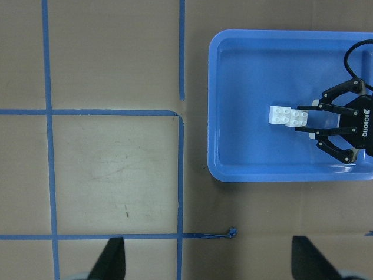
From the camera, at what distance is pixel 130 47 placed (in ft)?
1.611

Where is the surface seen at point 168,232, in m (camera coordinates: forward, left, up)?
(0.533, 0.034, -0.181)

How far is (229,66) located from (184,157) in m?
0.186

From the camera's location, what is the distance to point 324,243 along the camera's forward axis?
549mm

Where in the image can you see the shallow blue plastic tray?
(246, 87)

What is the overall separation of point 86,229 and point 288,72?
48.4 centimetres

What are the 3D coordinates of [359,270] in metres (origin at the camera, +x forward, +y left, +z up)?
(0.559, -0.358, -0.270)

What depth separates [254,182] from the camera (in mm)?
499

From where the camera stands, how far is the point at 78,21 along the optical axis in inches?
19.00

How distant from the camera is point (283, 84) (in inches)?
19.99

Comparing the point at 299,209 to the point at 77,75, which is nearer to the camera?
the point at 77,75

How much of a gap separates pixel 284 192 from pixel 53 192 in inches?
17.42

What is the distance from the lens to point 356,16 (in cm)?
49.9

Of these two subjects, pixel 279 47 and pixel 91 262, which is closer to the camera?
pixel 279 47

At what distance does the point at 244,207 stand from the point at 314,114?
0.731ft

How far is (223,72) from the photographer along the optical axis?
1.643 ft

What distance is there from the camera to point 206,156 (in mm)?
519

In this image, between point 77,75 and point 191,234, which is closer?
point 77,75
